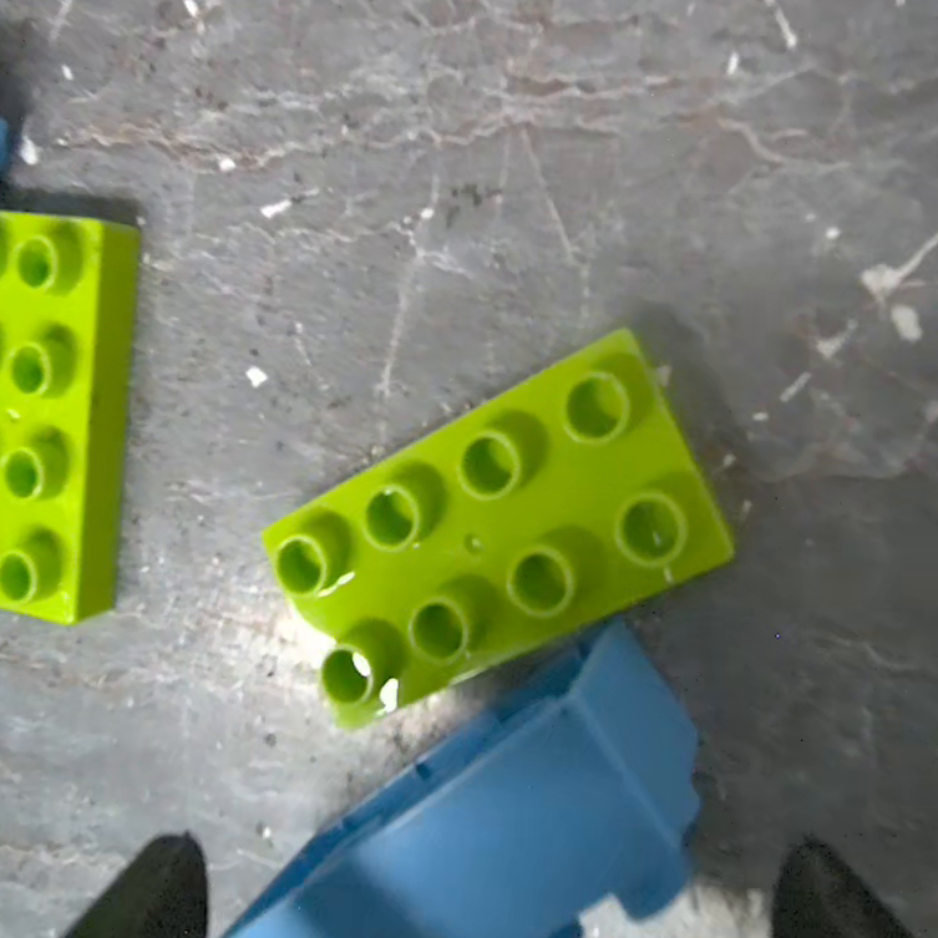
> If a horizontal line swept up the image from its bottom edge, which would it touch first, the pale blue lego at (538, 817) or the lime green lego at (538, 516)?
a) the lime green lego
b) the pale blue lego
b) the pale blue lego
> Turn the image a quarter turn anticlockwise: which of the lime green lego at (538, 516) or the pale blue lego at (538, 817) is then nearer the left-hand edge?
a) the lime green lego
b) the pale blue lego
a) the lime green lego
